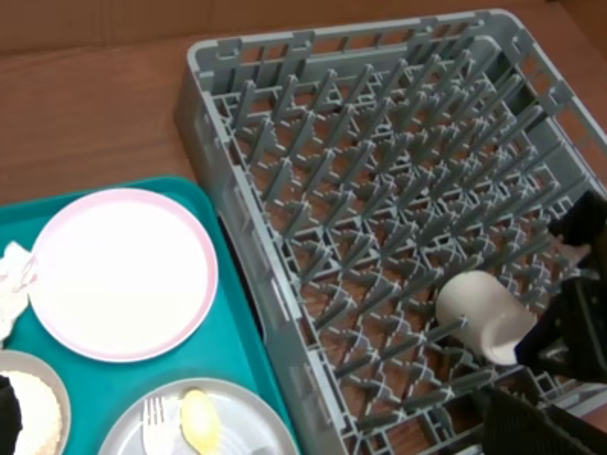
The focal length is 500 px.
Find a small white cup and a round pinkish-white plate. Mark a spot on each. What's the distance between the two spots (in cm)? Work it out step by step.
Small white cup: pixel (473, 295), depth ~ 49.3 cm
Round pinkish-white plate: pixel (124, 287), depth ~ 50.6 cm
Difference in the image plane ~ 35.1 cm
Depth difference = 50.6 - 49.3 = 1.3 cm
Distance = sqrt(difference in the image plane**2 + depth difference**2) = sqrt(35.1**2 + 1.3**2) = 35.1 cm
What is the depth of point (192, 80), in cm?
53.3
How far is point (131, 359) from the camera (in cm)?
46.1
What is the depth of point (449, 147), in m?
0.67
